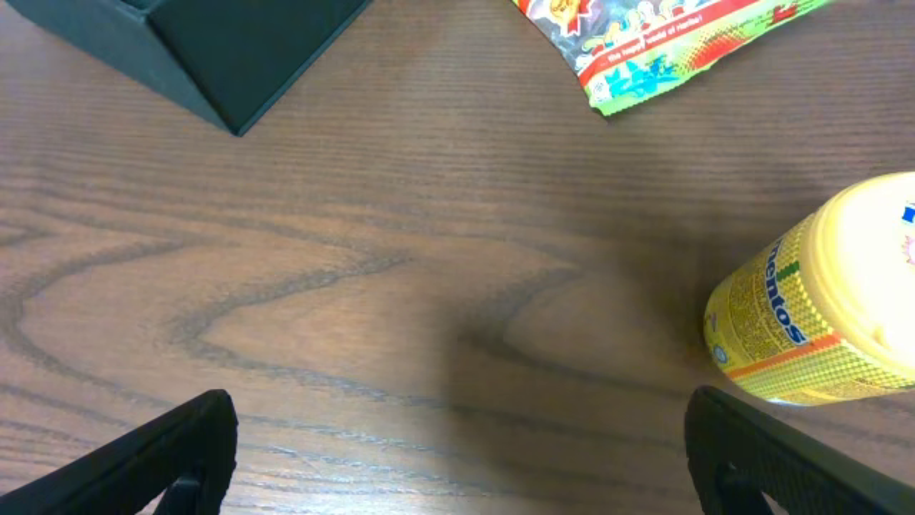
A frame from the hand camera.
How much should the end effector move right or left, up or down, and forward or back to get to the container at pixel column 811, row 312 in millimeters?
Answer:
Right by 101 millimetres, up by 3 millimetres, forward by 40 millimetres
